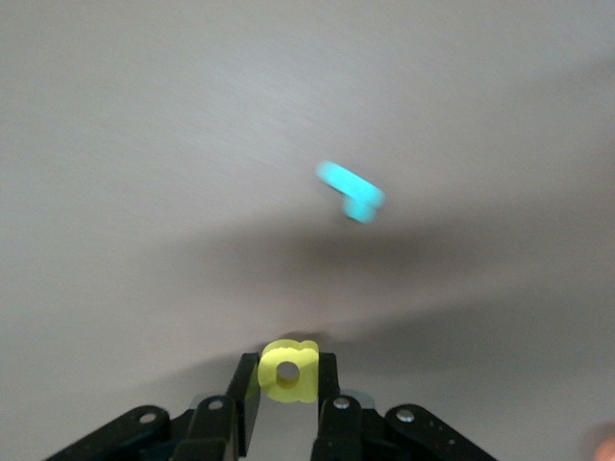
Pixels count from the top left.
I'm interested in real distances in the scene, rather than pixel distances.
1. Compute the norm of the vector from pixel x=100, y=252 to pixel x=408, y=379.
That's roughly 0.152 metres.
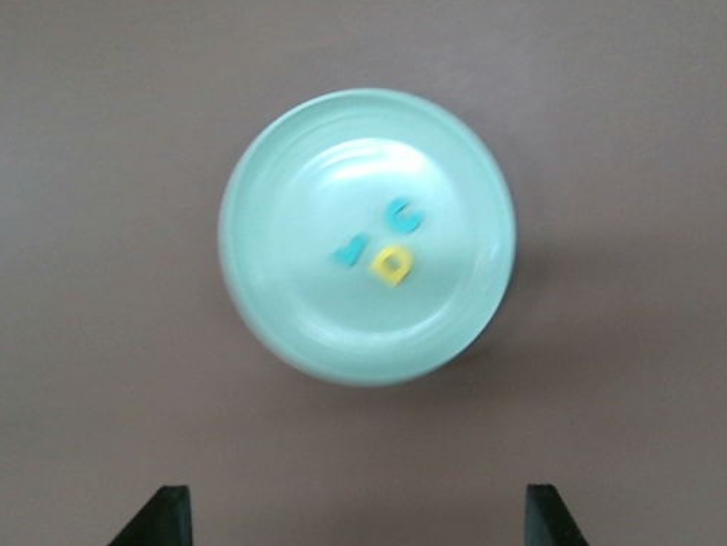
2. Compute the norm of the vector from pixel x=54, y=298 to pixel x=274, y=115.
That's roughly 0.220 metres.
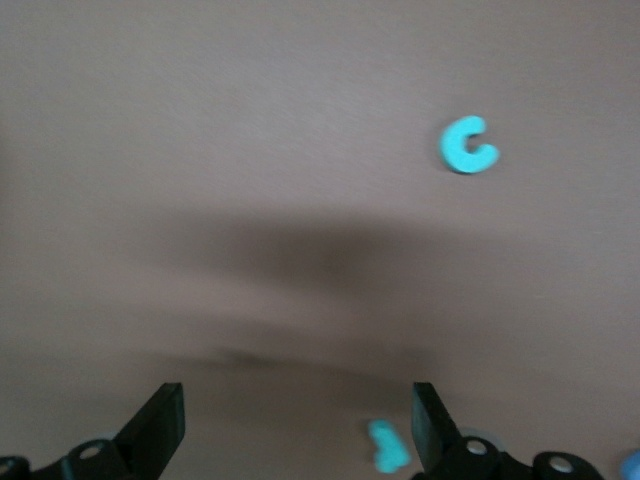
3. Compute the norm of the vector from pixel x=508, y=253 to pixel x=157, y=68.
That's roughly 0.187 metres.
